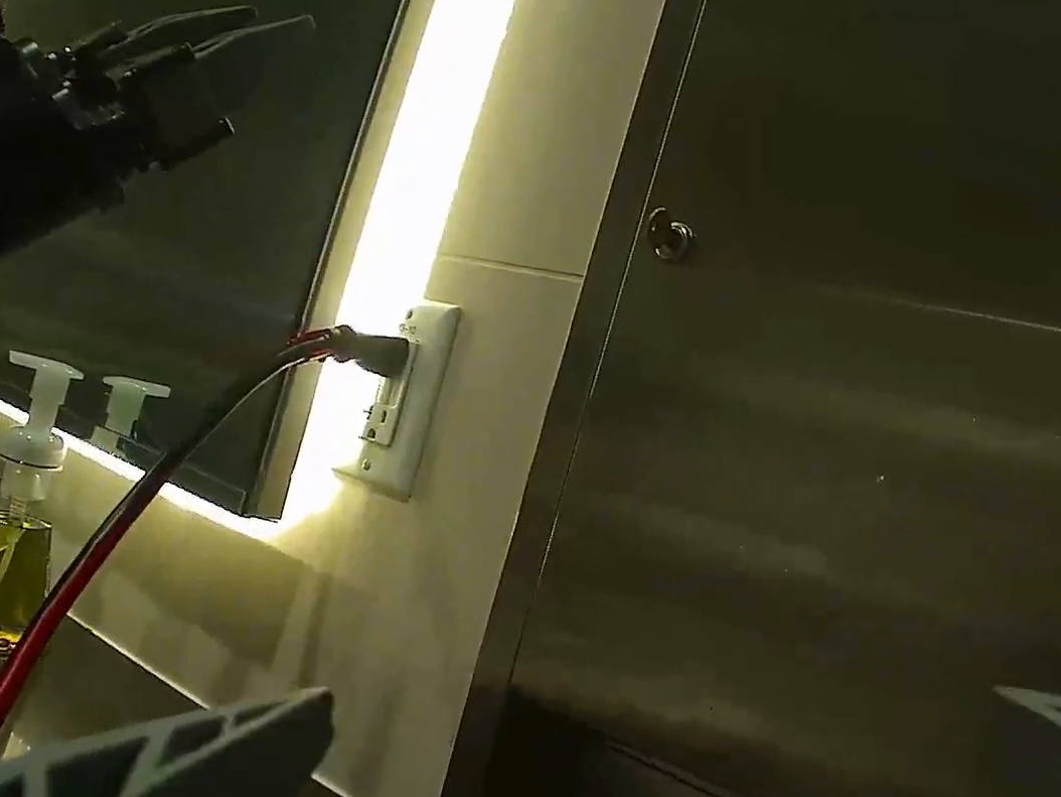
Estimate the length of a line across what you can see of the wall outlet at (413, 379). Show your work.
True size: about 12.0 cm
Edge pixels: (371, 487), (443, 304)
Size in pixels = sqrt((443 - 371)^2 + (487 - 304)^2) = 197 px
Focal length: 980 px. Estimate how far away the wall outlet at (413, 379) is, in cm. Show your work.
Depth = focal length * true size / size in pixels = 980 * 12.0 / 197 = 59.7 cm
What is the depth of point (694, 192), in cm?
51.6
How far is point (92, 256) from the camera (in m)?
0.68
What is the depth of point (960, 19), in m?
0.46
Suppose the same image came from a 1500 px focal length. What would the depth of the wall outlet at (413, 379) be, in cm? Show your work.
Depth = focal length * true size / size in pixels = 1500 * 12.0 / 197 = 91.4 cm
